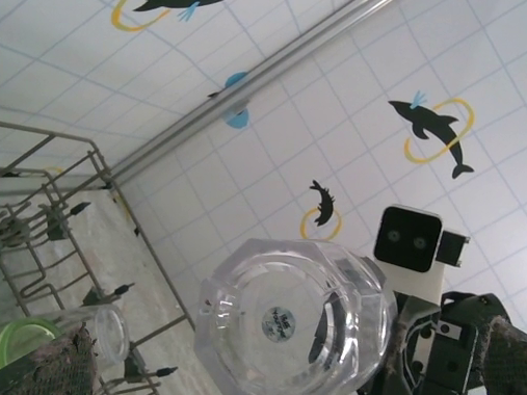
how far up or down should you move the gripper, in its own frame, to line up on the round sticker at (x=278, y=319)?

30mm down.

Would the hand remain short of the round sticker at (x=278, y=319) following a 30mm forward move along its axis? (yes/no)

Yes.

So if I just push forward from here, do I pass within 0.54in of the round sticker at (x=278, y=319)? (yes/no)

No.

